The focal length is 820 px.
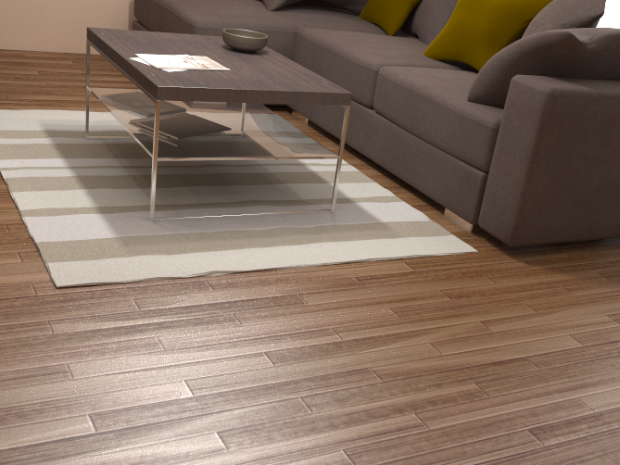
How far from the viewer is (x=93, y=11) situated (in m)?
6.07

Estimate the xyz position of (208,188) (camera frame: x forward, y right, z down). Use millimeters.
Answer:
(3846, -467, -201)

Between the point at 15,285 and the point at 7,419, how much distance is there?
0.75m

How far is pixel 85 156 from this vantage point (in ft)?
13.2

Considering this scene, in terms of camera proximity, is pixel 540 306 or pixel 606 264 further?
pixel 606 264

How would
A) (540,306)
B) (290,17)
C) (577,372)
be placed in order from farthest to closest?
(290,17) → (540,306) → (577,372)

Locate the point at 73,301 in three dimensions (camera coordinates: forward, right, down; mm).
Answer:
(2708, -762, 225)

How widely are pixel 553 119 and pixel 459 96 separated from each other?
0.64m

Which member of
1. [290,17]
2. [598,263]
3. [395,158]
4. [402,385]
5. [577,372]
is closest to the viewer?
[402,385]

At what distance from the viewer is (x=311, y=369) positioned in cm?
250

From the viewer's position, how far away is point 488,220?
3.64m

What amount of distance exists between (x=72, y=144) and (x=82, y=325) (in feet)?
5.91

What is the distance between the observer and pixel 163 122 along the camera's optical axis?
12.2 feet

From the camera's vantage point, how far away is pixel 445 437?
225cm

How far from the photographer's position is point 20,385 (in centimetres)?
224

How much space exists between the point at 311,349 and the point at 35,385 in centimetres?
83

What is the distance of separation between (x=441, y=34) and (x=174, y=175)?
1794 mm

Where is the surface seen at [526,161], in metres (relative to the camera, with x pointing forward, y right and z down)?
(3.41, 0.91, -0.30)

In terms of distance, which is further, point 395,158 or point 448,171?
point 395,158

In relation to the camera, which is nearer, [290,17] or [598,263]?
[598,263]

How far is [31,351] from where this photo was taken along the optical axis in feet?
7.89

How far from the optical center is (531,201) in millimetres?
3469

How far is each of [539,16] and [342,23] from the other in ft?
5.56
